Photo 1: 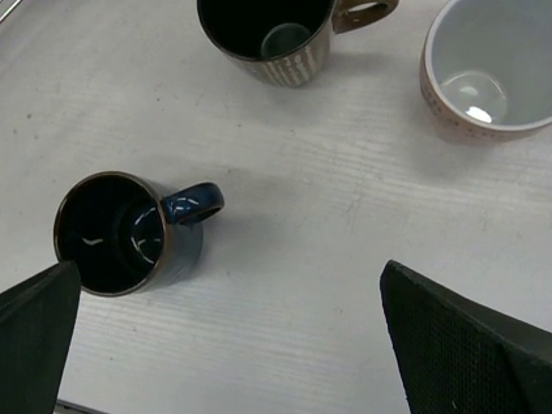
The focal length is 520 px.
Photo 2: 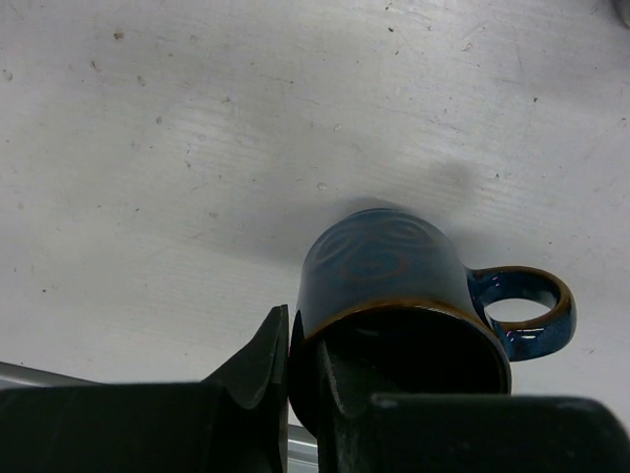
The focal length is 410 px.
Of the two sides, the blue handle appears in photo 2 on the right.
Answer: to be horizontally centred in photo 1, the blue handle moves right.
